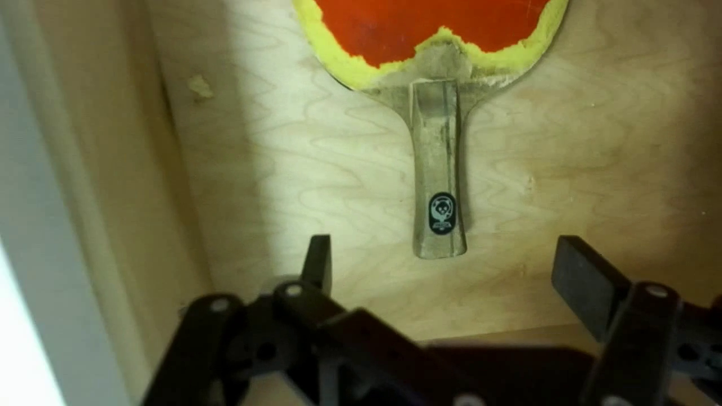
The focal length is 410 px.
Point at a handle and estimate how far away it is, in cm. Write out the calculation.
Position in the image: (440, 238)
Edge pixels: (432, 80), (440, 257)
Size in pixels = √((440 - 432)² + (257 - 80)²) = 177 px
Physical size ≈ 10.5 cm
Distance = focal length · physical size / size in pixels = 410 · 10.5 / 177 = 24.3 cm
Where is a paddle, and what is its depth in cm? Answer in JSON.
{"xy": [427, 54], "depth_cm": 22.5}
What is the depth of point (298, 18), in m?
0.213
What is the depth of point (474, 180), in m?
0.260
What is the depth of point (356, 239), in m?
0.266
